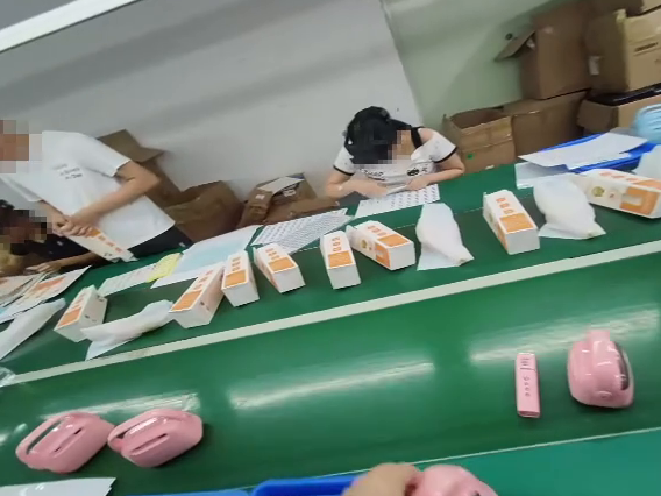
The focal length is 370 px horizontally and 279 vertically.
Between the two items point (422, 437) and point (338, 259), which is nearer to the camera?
point (422, 437)

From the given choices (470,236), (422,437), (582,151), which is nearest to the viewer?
(422,437)

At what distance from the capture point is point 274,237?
140.7 cm

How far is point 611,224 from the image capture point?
0.779m

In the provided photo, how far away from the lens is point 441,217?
97.6cm

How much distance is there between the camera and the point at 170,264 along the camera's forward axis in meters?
1.609

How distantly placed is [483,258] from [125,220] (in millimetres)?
1495

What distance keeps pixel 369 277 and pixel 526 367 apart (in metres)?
0.499

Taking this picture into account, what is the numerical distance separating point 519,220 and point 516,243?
0.075 meters

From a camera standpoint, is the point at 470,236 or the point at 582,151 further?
the point at 582,151

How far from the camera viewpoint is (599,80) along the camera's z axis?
212.3 centimetres

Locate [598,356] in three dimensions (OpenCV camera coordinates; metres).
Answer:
(0.354, 0.190, 0.428)

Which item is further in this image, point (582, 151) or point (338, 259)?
point (582, 151)

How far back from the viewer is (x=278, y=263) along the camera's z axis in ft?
3.506

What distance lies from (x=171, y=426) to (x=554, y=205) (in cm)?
104.7

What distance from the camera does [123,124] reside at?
11.683ft

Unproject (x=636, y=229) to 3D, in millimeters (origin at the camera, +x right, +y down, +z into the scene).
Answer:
(705, -58, 748)

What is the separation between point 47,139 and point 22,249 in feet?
3.383

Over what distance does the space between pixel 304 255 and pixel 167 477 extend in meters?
0.719

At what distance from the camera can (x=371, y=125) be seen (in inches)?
48.50

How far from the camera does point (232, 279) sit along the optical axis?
1.086 metres

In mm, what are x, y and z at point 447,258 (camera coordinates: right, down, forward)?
(291, 35, 869)

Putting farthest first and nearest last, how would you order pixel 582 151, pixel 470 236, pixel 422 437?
pixel 582 151, pixel 470 236, pixel 422 437
